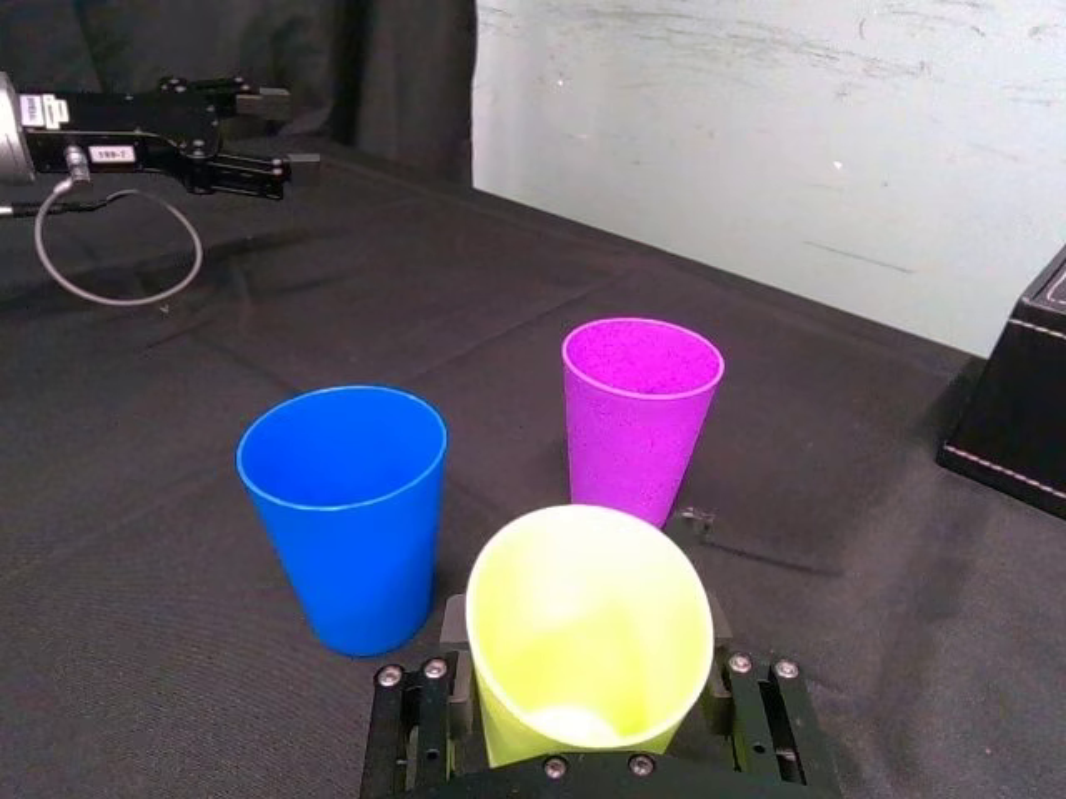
Quick check: width of the blue cup at (342, 465)? Tell me briefly.
Answer: Somewhere near 5.5 centimeters.
Along its longest axis, how long is the blue cup at (342, 465)? Tell me briefly.
Answer: Looks like 9.2 centimeters.
What is the direct line distance between the blue cup at (342, 465) and the purple cup at (642, 375)? Tell me briefly.
Answer: About 13.6 centimeters apart.
Which is closer to the camera if you compare the purple cup at (642, 375) and the blue cup at (342, 465)? Tell me briefly.
Answer: The blue cup is closest.
